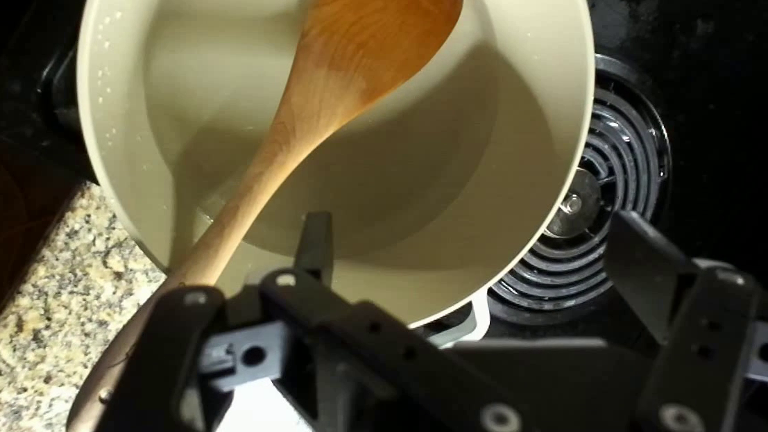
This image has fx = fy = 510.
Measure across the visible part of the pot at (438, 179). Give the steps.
Real size ≈ 24.6 cm
Edges: (82, 129), (585, 129)
Size in the image = 585 − 82 = 503 px
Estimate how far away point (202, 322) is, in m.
0.099
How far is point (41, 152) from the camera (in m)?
0.306
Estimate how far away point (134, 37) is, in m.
0.259
